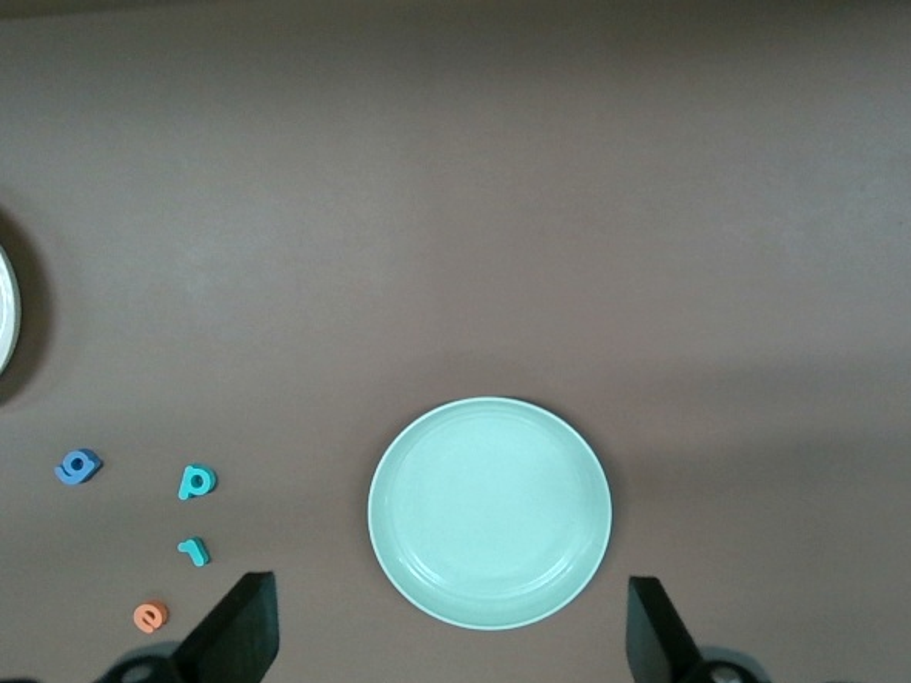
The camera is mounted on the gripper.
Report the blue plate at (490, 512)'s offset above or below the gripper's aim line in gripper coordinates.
9.9 cm down
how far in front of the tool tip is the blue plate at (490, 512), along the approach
33.4 cm
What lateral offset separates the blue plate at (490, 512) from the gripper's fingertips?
0.9 cm right
